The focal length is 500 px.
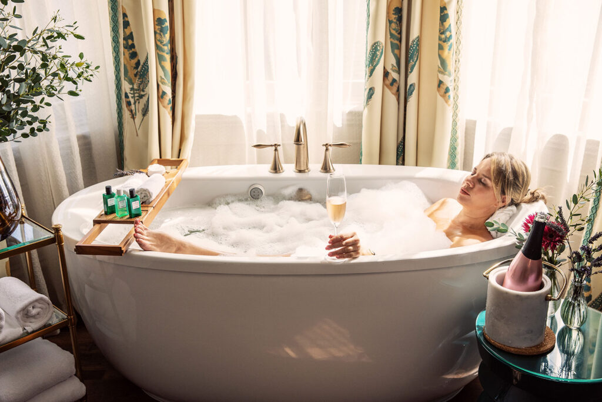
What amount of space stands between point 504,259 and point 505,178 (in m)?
0.38

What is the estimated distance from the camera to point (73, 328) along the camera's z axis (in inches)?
62.4

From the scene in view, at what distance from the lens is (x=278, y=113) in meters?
2.51

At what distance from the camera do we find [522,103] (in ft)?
6.90

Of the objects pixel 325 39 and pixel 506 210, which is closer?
pixel 506 210

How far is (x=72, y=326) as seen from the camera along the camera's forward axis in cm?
158

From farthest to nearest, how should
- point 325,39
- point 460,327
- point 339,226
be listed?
point 325,39 > point 339,226 > point 460,327

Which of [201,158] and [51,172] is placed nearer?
[51,172]

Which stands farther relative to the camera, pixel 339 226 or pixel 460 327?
pixel 339 226

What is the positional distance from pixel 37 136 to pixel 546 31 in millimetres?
2048

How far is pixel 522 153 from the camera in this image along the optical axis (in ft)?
7.01

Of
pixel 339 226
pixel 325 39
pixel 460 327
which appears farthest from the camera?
pixel 325 39

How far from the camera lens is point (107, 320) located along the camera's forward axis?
158cm

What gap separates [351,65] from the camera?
8.33 feet

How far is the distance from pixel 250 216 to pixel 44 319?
0.87 meters

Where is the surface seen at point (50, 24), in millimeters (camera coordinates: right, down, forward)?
(-983, -693, 1976)

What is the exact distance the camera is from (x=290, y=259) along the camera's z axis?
1.40 metres

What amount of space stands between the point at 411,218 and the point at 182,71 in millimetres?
1230

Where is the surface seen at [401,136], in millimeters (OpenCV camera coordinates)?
(510, -329, 2559)

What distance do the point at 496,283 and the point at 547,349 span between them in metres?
0.21

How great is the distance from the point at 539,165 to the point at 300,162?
3.30 feet

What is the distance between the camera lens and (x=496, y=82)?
7.32 ft

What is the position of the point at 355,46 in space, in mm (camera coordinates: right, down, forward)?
(272, -771, 2518)
